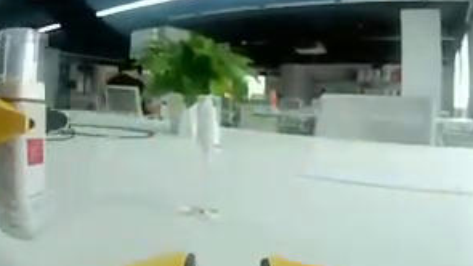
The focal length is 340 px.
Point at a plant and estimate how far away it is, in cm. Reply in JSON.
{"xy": [194, 68], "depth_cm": 95.8}
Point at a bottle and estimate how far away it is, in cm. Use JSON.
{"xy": [20, 161], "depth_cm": 16.1}
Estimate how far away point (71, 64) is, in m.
5.037
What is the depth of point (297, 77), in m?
5.362
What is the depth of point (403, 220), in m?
0.320
